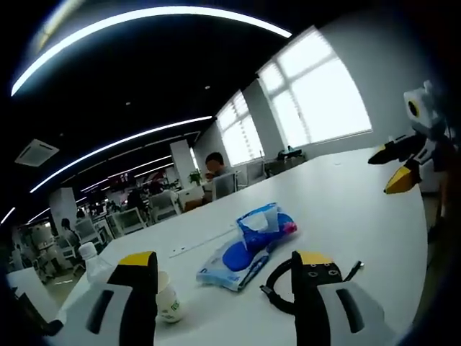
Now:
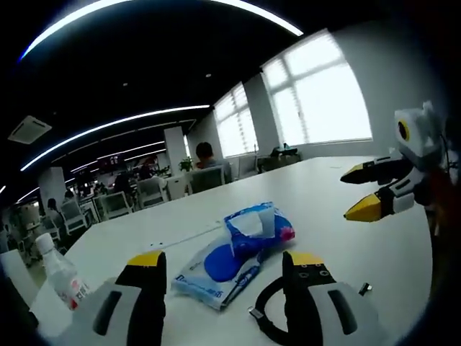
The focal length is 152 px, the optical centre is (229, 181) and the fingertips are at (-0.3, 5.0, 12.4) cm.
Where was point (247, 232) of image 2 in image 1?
[255, 228]
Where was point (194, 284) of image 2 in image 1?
[216, 274]
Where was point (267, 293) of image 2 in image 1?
[276, 274]
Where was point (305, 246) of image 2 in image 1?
[309, 237]
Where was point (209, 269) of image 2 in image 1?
[227, 262]
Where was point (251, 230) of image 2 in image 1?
[258, 226]
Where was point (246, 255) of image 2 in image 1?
[257, 248]
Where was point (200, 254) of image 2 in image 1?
[218, 251]
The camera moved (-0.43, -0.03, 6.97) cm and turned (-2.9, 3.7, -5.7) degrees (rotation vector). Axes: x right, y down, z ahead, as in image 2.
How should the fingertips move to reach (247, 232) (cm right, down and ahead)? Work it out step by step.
In image 1: (255, 228)
Lens distortion: small
With the camera's turn undone = (255, 228) rotated by (2.9, -3.7, 5.7) degrees = (240, 221)
Disparity in y = 221 − 232 = -11 px
Pixels from centre = 221 − 181 = 40 px
Depth = (focal length × move down − pixels from centre × move ahead) / disparity = (152 × (-0.03) − 40 × 6.97) / (-11) = (-4.56 − 278.8) / (-11) = -283.36 / (-11) = 25.8 cm
Right of the camera ≈ 3.1 cm
Down from the camera ≈ 9.2 cm
Offset = (right, down, depth) − fingertips = (3.1, 9.2, 25.8) − (-0.3, 5.0, 12.4) = (3.4, 4.2, 13.4) cm
Between the fingers? no
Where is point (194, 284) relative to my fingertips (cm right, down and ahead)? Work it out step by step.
In image 1: (216, 274)
Lens distortion: too large to triangulate
Depth by eye ≈ 20.7 cm
Right of the camera ≈ -6.0 cm
Down from the camera ≈ 17.3 cm
Offset = (right, down, depth) − fingertips = (-6.0, 17.3, 20.7) − (-0.3, 5.0, 12.4) = (-5.7, 12.3, 8.3) cm
Between the fingers? no
